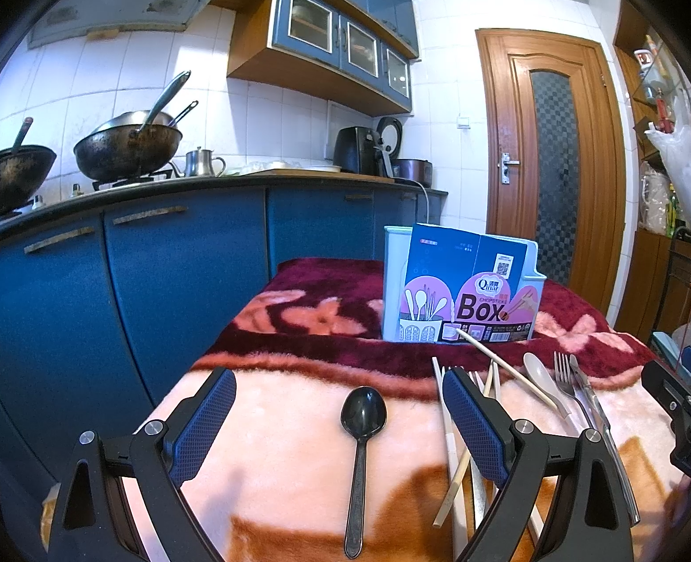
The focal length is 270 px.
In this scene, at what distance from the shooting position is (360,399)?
0.168 metres

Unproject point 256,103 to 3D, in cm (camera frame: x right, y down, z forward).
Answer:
(-39.7, -81.3, 100.0)

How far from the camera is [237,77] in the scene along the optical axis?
0.872 meters

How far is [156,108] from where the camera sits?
0.356 meters

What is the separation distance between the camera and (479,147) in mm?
1313

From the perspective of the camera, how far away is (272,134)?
3.658 ft

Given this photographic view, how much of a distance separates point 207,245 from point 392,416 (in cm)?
50.5

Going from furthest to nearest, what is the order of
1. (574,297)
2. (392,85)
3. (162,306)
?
(392,85) → (162,306) → (574,297)

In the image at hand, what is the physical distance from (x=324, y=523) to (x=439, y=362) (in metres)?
0.169

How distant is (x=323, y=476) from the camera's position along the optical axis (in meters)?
0.123

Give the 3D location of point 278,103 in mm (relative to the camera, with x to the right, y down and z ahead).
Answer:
(-315, -859, 1086)

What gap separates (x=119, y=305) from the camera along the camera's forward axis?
0.380 metres

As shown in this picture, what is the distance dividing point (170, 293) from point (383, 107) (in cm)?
156.0

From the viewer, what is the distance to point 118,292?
37.5 centimetres

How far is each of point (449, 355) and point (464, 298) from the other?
0.186 feet

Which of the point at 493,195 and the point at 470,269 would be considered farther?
the point at 493,195

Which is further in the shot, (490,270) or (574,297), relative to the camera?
(574,297)

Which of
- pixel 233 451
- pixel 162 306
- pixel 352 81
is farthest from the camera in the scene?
pixel 352 81

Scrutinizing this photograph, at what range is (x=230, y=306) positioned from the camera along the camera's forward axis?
23.33 inches

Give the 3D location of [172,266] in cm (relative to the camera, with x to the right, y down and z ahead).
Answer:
(-34.2, -3.3, 46.3)

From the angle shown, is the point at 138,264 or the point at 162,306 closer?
the point at 138,264

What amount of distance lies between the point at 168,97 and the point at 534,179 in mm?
1587

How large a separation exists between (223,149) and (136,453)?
1168 mm
